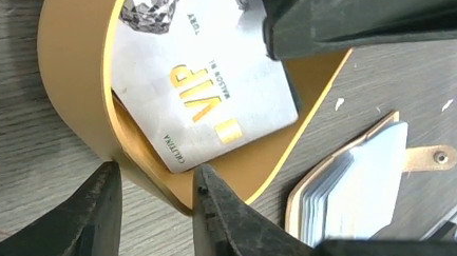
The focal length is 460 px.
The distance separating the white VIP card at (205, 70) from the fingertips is 36 millimeters.
